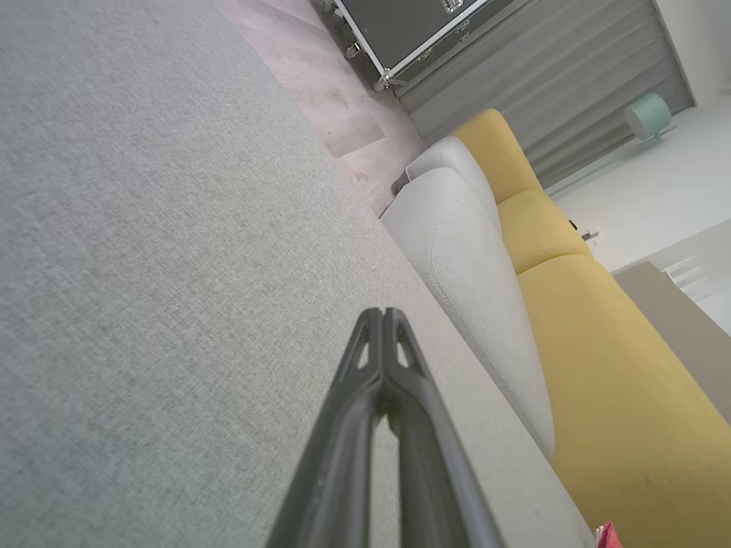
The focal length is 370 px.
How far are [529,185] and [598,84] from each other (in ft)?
4.14

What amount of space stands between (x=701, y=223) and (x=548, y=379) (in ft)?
4.39

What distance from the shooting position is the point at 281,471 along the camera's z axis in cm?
15.9

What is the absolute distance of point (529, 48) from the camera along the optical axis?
3006mm

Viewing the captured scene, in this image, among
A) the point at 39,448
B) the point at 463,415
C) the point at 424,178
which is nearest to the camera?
the point at 39,448

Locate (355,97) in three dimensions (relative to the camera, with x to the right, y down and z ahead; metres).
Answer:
(-0.056, -0.976, 2.097)

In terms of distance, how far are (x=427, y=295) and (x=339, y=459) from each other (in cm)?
37.2

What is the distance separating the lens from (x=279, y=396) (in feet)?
0.58

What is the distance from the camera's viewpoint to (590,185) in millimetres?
2835

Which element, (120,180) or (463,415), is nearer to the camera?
(120,180)

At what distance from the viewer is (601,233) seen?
2141 millimetres

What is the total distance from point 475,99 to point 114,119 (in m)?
3.55

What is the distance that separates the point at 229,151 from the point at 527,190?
8.904 feet

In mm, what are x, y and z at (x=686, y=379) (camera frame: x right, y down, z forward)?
(765, 251, 827)

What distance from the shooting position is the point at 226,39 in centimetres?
33.9

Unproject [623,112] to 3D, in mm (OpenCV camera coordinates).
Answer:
(2153, -1358, 3025)

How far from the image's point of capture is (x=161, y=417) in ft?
0.44

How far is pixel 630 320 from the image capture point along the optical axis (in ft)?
3.49

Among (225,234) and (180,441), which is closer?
(180,441)

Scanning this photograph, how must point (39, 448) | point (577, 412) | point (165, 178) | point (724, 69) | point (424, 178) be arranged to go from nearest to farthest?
point (39, 448) → point (165, 178) → point (577, 412) → point (424, 178) → point (724, 69)

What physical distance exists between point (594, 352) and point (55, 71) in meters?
1.19

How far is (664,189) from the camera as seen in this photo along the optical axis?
2.12 meters

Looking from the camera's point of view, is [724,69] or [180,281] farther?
[724,69]
